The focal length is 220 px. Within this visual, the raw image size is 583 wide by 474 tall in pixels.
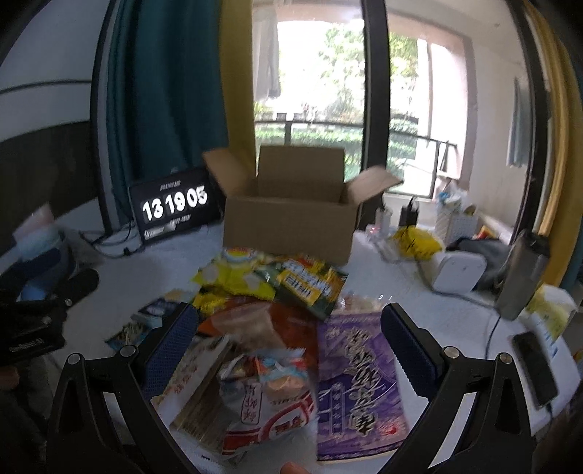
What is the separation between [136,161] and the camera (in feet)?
1.910

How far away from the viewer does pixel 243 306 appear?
10.02 inches

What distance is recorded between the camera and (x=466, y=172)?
1.632m

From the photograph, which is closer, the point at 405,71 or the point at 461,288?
the point at 461,288

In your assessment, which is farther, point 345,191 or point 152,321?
point 345,191

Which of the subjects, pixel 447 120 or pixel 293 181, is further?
pixel 447 120

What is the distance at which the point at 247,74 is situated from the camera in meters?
0.474

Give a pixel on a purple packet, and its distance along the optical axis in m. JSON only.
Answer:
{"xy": [357, 376], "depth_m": 0.212}

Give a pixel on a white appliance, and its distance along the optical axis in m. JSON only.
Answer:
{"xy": [459, 269], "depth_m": 0.313}

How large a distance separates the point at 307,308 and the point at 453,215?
17.45 inches

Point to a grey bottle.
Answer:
(521,273)

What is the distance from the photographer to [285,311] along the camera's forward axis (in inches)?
11.51

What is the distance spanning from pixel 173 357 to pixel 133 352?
19 millimetres

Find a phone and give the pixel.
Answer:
(536, 368)

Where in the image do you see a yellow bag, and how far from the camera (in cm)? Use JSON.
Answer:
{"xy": [233, 281], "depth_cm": 29.6}

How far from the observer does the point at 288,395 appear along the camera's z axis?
0.151m

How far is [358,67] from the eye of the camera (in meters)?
1.566

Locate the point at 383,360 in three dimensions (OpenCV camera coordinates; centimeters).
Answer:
(11.5, 14.6, 22.4)

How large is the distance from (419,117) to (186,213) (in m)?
2.296

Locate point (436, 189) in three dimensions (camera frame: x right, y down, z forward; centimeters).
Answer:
(152.1, -50.2, 190.5)

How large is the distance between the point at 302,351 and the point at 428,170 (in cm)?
235.2

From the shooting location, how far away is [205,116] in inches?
20.19

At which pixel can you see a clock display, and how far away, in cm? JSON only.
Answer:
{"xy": [175, 207], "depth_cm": 55.9}
